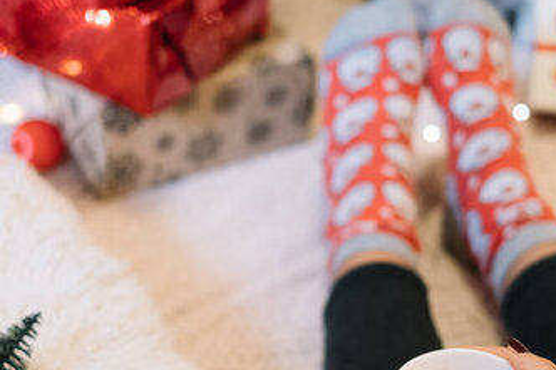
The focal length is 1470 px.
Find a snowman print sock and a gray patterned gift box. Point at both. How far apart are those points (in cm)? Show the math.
Snowman print sock: at (484, 138), depth ~ 120.2 cm
Gray patterned gift box: at (191, 123), depth ~ 125.7 cm
Difference in the image plane ~ 24.5 cm
Depth difference = 125.7 - 120.2 = 5.5 cm
Distance = sqrt(difference in the image plane**2 + depth difference**2) = sqrt(24.5**2 + 5.5**2) = 25.1 cm
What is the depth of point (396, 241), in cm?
110.6
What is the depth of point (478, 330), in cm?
114.9
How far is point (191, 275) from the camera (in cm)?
120.6
